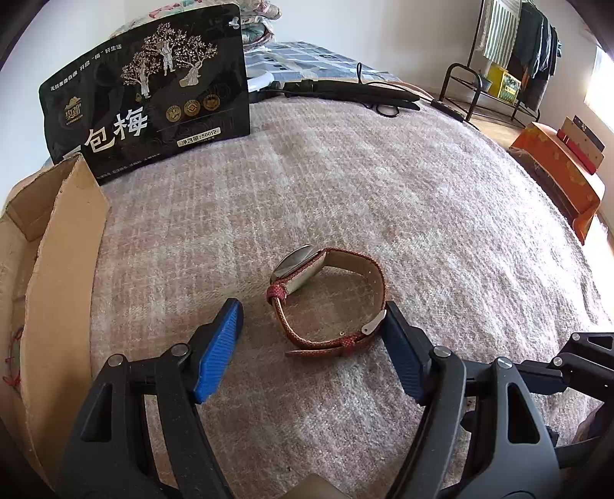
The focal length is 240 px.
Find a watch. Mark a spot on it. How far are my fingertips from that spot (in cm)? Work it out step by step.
Where the fingertips would meet: at (307, 303), depth: about 13.1 cm
Watch: at (306, 260), depth: about 11.7 cm
Forward = object depth - fingertip depth = 11.7 - 13.1 = -1.4 cm
Right of the fingertips: about -0.1 cm
Down from the fingertips: about -2.6 cm
Total distance = sqrt(forward^2 + right^2 + down^2) = sqrt((-1.4)^2 + (-0.1)^2 + (-2.6)^2) = 3.0 cm
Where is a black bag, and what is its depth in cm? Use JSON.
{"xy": [163, 89], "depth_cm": 15.9}
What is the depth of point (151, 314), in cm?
11.2
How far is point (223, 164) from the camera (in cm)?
19.5
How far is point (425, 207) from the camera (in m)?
0.172
